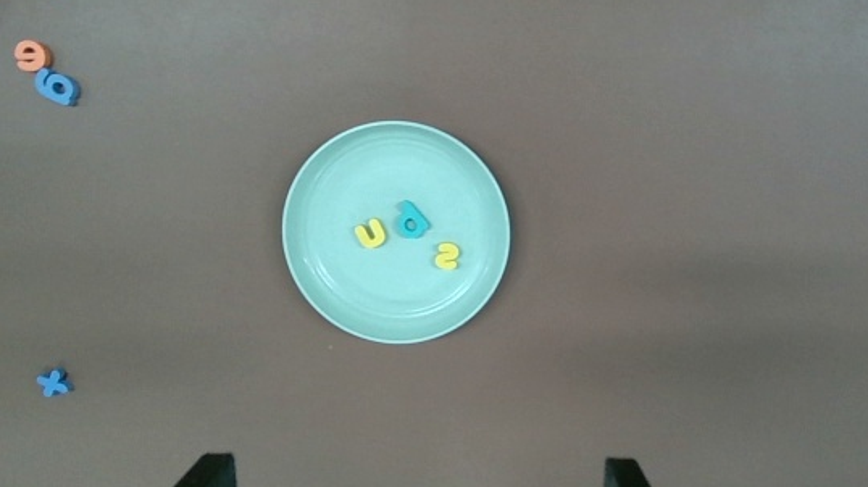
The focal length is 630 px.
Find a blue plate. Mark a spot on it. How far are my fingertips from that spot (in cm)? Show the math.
Where the fingertips would meet: at (426, 471), depth: about 16.4 cm
Blue plate: at (389, 294), depth: about 57.7 cm
Ahead = object depth - fingertip depth = 57.7 - 16.4 = 41.3 cm
Right of the fingertips: about -6.1 cm
Down from the fingertips: about -1.4 cm
Total distance = sqrt(ahead^2 + right^2 + down^2) = sqrt(41.3^2 + (-6.1)^2 + (-1.4)^2) = 41.8 cm
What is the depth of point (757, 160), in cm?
55.6
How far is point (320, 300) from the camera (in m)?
0.565
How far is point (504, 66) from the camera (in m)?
0.540
